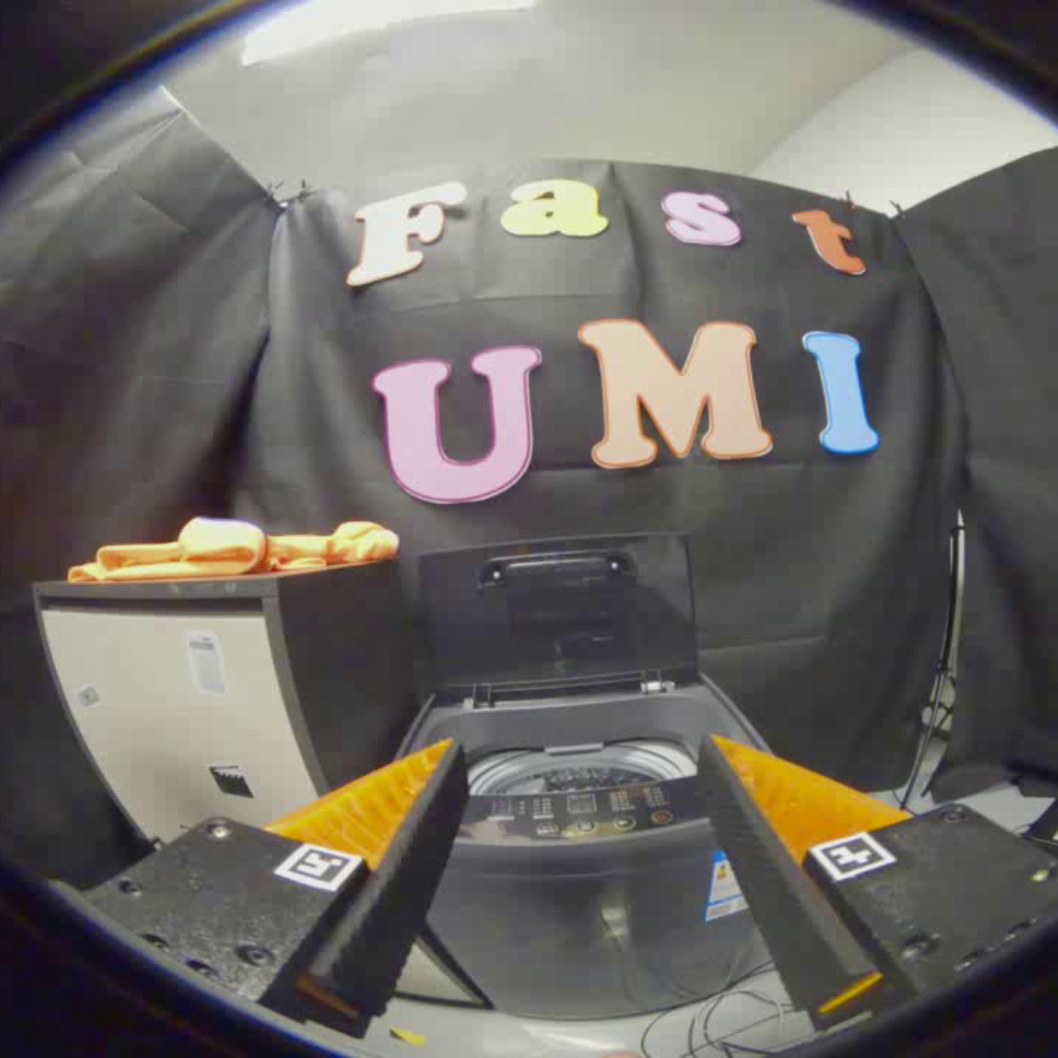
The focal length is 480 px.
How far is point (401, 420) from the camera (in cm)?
71.0
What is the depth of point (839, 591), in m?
0.821
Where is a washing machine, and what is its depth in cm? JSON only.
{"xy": [587, 695], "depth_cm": 62.0}
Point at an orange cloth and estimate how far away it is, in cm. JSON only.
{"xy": [221, 548], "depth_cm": 33.2}
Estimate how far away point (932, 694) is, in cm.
93.1
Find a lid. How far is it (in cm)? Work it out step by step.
Position in the image: (554, 612)
Endpoints: (426, 622), (692, 605)
Span in pixels = sqrt((692 - 426)**2 + (622 - 605)**2) = 267 px
Physical span ~ 36.1 cm
Distance = focal length * physical span / span in pixels = 480 * 36.1 / 267 = 64.9 cm
